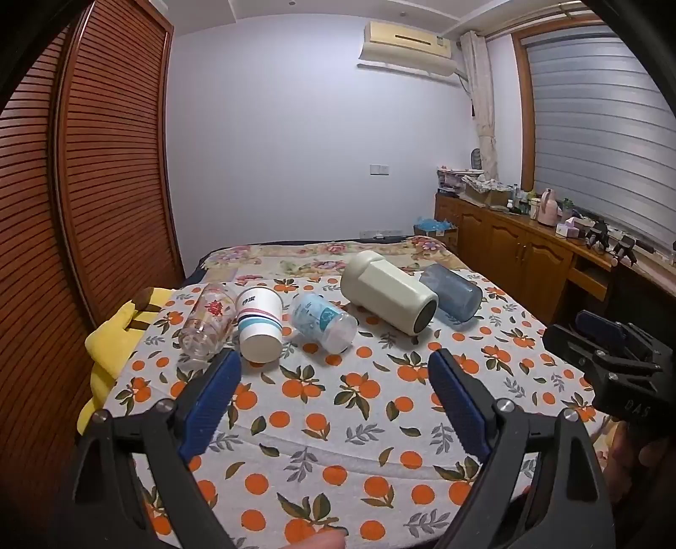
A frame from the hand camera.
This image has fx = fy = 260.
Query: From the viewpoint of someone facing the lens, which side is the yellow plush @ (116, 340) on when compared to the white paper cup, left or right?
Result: right
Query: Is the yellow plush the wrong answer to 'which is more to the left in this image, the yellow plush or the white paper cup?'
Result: no
